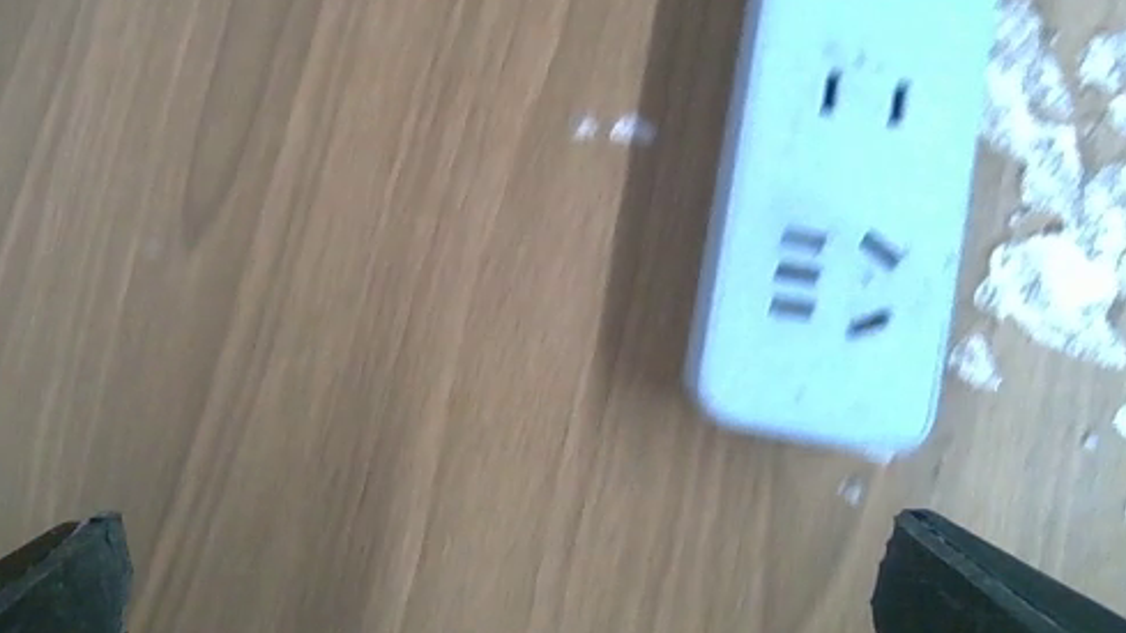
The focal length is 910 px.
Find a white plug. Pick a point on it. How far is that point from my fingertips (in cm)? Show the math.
Where the fingertips would meet: pixel (498, 575), depth ≈ 9.5 cm
White plug: pixel (860, 81), depth ≈ 16.9 cm
Ahead = object depth − fingertip depth = 16.9 − 9.5 = 7.4 cm
Right of the fingertips ≈ 6.8 cm
Down from the fingertips ≈ -6.6 cm
Straight-line distance = √(ahead² + right² + down²) = √(7.4² + 6.8² + (-6.6)²) = 12.0 cm
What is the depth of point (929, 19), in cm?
16.9
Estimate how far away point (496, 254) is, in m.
0.20
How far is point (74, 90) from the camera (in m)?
0.21
